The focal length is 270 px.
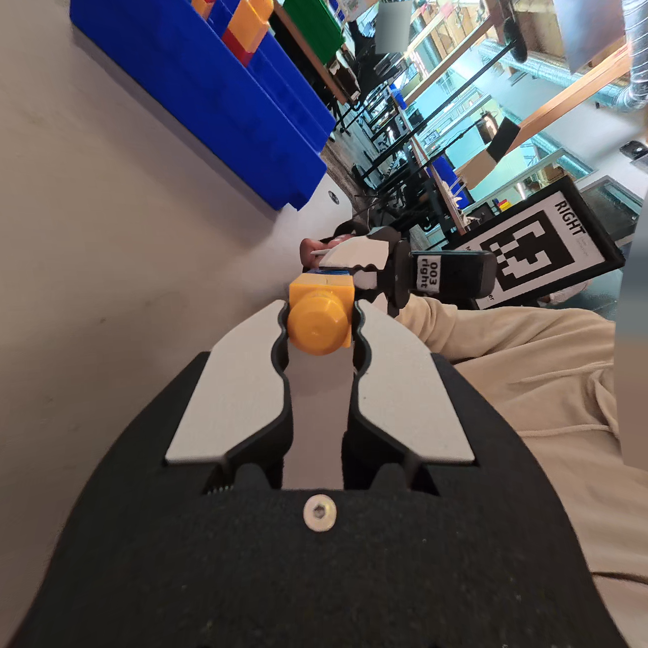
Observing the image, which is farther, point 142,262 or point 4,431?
point 142,262

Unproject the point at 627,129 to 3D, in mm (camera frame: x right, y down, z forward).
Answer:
(3862, -2482, 3463)

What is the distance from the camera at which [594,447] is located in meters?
0.361

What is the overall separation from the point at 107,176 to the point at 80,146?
0.090ft

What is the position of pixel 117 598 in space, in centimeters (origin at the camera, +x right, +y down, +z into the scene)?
(-3.0, 4.0, 4.0)

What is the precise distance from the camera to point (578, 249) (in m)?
0.620

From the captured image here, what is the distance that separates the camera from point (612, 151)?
11.607 ft

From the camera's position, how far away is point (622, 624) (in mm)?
260

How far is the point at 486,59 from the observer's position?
4.928 meters

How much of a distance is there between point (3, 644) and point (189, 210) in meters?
0.301

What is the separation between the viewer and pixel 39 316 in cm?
16.0

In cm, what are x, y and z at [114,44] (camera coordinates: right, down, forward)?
(-21.4, -28.6, 27.8)

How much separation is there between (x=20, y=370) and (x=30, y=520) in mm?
74

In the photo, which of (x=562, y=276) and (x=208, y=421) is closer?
(x=208, y=421)

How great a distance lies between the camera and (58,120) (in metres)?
0.219

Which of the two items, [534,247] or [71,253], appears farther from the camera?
[534,247]

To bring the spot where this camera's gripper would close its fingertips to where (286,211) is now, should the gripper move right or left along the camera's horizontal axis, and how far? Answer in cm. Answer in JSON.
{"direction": "left", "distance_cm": 5.8}

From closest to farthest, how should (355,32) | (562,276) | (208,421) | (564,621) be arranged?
(564,621) → (208,421) → (562,276) → (355,32)

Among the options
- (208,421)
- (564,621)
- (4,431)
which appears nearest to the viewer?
(564,621)

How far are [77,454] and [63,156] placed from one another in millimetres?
220

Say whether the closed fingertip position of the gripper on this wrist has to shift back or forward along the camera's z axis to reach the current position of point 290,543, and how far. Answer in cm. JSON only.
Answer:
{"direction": "back", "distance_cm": 9.8}

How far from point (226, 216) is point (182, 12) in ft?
0.572

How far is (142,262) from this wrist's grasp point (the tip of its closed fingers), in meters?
0.170

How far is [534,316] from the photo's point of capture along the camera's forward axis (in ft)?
1.681

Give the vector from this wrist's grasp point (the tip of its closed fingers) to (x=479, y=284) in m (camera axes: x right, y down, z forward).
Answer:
(0.145, -0.027, 0.107)

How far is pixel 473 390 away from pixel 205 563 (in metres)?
0.074

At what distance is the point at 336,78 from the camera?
1.364 m
